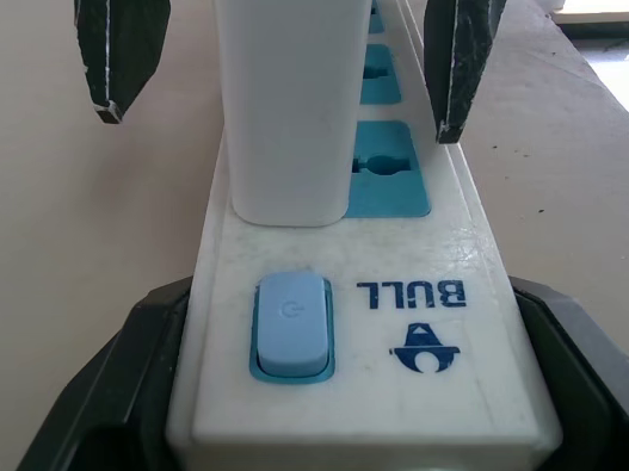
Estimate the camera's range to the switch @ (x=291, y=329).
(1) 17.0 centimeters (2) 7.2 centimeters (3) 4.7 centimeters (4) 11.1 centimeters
2
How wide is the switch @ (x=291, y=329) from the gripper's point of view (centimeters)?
1.1 centimeters
